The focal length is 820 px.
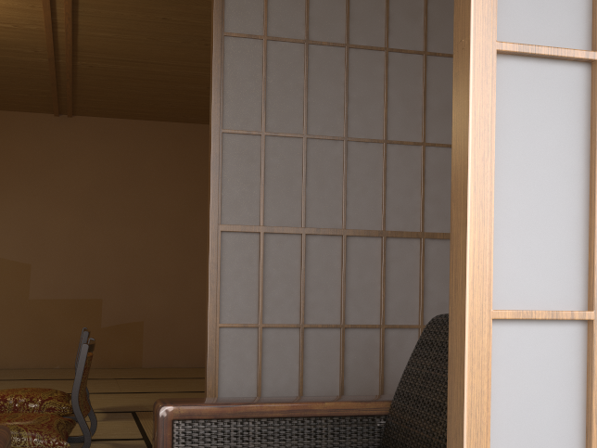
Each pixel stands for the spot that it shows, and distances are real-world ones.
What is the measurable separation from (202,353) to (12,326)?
1884 mm

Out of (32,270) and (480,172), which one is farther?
(32,270)

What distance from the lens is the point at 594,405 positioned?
90 cm

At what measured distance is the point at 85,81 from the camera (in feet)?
22.4

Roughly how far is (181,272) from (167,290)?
236 millimetres

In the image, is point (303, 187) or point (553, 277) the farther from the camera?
point (553, 277)

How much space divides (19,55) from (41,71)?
0.46 m

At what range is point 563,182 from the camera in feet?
11.3

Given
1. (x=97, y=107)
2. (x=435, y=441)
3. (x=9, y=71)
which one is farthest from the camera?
(x=97, y=107)

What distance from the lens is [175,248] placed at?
27.4 feet

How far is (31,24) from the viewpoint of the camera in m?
5.40

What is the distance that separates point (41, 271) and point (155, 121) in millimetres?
1885

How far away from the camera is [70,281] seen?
317 inches

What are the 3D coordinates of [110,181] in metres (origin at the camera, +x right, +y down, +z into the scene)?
(-1.88, -0.42, 8.24)

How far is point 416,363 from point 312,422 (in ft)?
1.01

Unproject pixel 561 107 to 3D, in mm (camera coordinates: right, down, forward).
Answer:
(1128, -498, 3598)

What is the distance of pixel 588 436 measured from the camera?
901 millimetres

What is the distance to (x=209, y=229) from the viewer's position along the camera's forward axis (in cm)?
247

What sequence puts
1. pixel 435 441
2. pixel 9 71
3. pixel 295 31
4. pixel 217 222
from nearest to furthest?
pixel 435 441, pixel 217 222, pixel 295 31, pixel 9 71

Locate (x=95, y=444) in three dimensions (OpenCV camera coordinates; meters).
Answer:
(-1.05, 1.13, 4.14)

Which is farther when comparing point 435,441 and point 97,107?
point 97,107

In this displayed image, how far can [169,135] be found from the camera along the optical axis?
8429 millimetres

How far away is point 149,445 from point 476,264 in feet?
11.8
